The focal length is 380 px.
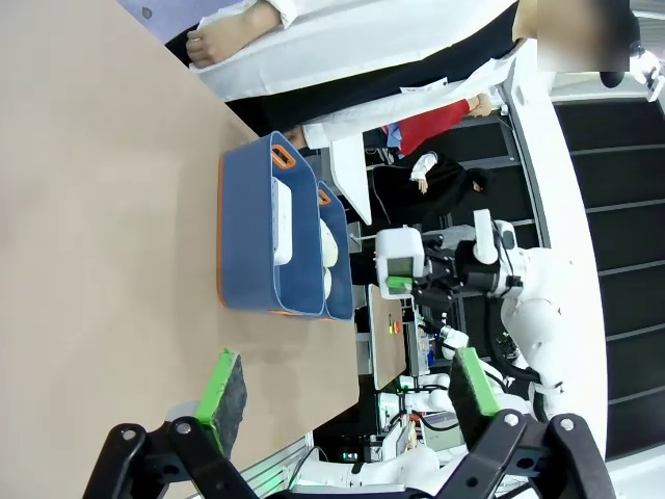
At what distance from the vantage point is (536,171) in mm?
4369

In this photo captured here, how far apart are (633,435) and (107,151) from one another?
18.806 feet

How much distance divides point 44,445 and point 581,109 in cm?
595.3

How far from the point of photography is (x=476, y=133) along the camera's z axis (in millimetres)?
4948

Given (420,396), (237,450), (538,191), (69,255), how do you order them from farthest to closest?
1. (538,191)
2. (420,396)
3. (237,450)
4. (69,255)

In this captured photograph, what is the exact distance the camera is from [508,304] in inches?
24.35

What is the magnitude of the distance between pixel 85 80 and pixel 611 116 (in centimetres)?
594.9

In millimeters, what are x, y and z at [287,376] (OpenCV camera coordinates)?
(-85, 232, 690)

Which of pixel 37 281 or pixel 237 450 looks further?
pixel 237 450

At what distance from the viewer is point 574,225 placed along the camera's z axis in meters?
4.101

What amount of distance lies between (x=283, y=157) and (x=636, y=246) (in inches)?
200.04

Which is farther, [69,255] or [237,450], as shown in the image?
[237,450]

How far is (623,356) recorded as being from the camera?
143.30 inches

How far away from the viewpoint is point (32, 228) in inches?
9.82

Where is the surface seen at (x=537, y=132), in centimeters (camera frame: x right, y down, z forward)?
(280.5, -167.1, 442.3)

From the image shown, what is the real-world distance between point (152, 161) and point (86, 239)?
0.145m

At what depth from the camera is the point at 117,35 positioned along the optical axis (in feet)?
1.159

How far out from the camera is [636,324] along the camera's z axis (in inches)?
142.56

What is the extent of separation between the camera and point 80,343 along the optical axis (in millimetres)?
283

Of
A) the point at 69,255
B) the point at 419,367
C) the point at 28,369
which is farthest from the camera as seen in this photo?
the point at 419,367

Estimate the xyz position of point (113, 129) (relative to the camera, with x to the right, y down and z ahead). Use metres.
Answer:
(-0.243, -0.140, 0.355)

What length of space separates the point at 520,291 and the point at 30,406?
0.671 metres

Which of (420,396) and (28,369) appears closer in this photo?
(28,369)
